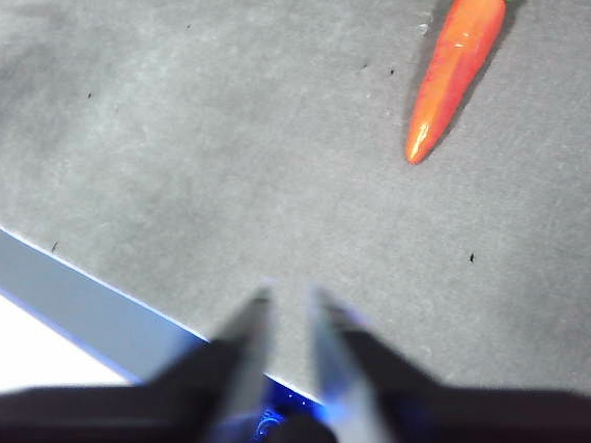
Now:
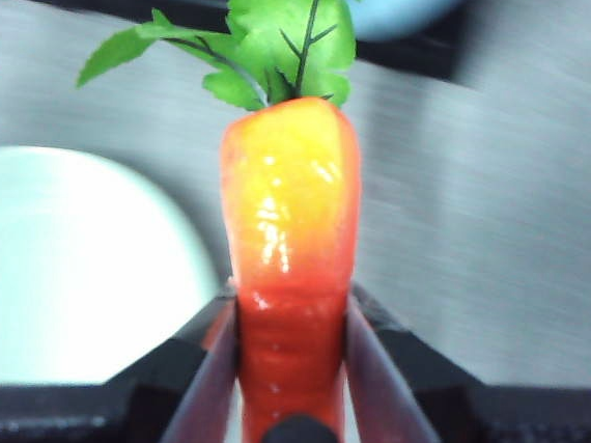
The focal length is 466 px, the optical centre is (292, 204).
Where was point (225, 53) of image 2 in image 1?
out of view
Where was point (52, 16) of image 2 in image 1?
out of view
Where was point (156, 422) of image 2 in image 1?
on the gripper
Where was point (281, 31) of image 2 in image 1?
out of view
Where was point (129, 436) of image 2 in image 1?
on the gripper
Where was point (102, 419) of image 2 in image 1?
on the gripper
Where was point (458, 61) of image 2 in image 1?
out of view
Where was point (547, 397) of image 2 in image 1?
on the gripper
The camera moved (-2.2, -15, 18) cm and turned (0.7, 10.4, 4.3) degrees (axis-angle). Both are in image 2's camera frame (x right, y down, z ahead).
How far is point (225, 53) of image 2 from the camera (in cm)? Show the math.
Match in image 1: out of view, so can't triangulate
Depth ~ 13.2 cm
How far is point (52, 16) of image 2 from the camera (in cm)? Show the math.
Match in image 1: out of view, so can't triangulate
Depth ~ 29.6 cm
